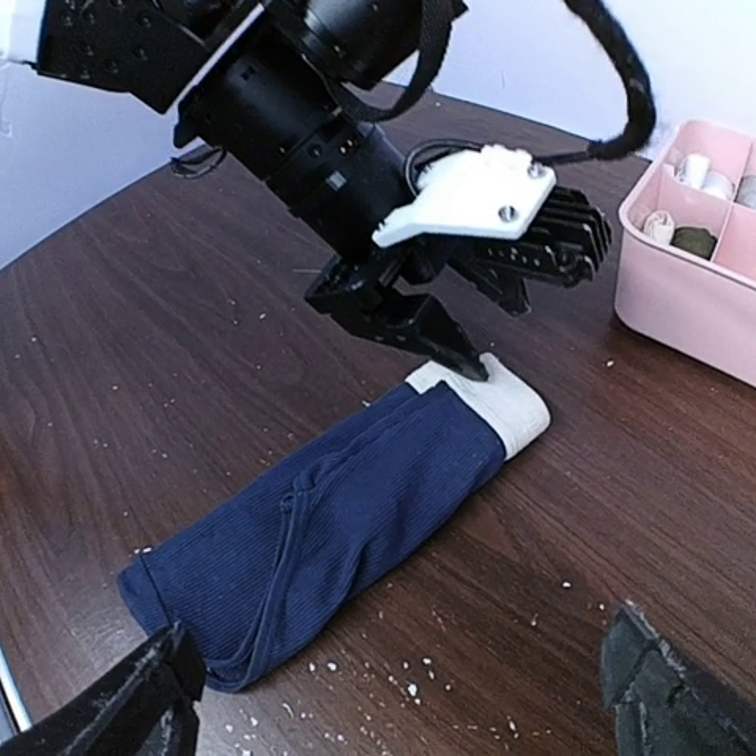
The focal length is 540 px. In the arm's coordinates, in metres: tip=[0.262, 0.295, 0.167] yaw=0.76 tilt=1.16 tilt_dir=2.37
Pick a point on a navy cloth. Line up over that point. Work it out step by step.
Navy cloth: pixel (263, 570)
Going straight down, the gripper lands at: (437, 725)
Gap right in the picture ≈ -0.085 m
Gap up in the picture ≈ 0.078 m
Picture right, in the arm's axes = (cos(yaw), sin(yaw)) = (cos(0.76), sin(0.76)) = (0.725, 0.689)
Picture up, in the arm's axes = (-sin(yaw), cos(yaw)) = (-0.689, 0.725)
Move = gap right × picture right + gap up × picture up = -0.085 × (0.725, 0.689) + 0.078 × (-0.689, 0.725) = (-0.115, -0.002) m
Goal = tip + move = (0.262, 0.295) + (-0.115, -0.002) = (0.147, 0.293) m
Distance to move = √((-0.115)² + (-0.002)²) = 0.115 m
Lined up already (within 0.02 m)? 0.115 ≥ 0.02, so no
